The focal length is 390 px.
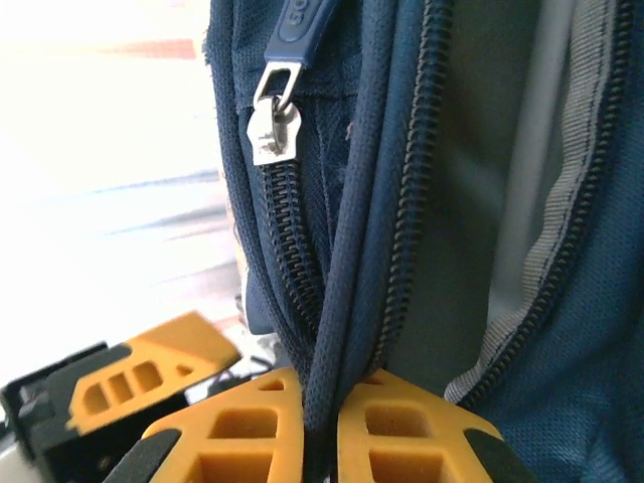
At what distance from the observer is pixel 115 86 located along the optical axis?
66.2 cm

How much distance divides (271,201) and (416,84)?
0.120 feet

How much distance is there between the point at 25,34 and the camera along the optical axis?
0.598 m

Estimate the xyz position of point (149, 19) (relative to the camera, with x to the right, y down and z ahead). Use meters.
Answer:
(-0.302, -0.382, 0.673)

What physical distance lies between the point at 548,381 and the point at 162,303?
0.745m

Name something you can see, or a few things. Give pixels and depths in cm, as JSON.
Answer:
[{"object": "backpack", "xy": [564, 382], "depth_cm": 10.1}]

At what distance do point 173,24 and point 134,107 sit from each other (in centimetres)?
16.4

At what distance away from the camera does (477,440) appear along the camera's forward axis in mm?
60

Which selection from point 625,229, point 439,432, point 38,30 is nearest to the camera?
point 439,432

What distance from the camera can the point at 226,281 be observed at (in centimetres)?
79.9

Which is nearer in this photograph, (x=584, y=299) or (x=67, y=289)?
(x=584, y=299)

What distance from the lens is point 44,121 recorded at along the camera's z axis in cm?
62.2

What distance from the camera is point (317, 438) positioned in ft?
0.221

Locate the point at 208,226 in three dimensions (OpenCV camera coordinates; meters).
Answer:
(-0.225, -0.027, 0.767)

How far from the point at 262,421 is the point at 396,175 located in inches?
1.96

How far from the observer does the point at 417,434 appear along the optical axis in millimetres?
68

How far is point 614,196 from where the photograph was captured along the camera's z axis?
0.090 meters

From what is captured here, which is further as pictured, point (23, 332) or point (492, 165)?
point (23, 332)
